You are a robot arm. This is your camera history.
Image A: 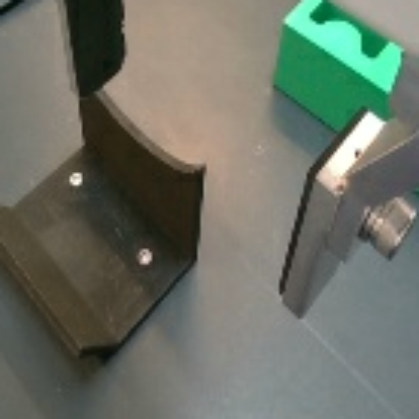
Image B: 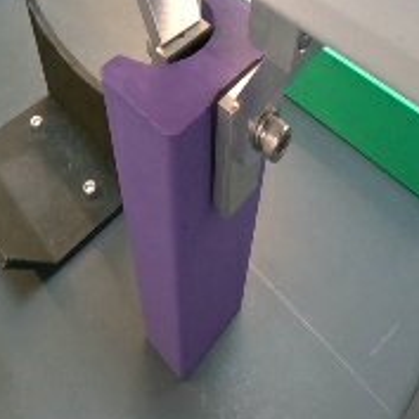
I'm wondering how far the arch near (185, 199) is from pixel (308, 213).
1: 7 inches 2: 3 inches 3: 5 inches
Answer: 1
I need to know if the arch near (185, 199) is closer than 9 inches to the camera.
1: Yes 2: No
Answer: 1
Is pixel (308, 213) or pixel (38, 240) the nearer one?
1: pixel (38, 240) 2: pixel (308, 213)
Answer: 1
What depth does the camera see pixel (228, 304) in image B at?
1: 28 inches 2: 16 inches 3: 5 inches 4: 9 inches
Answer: 4
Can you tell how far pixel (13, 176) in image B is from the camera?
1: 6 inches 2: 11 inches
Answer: 2
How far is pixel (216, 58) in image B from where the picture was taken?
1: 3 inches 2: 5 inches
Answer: 2
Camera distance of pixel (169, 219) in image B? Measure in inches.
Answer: 6 inches
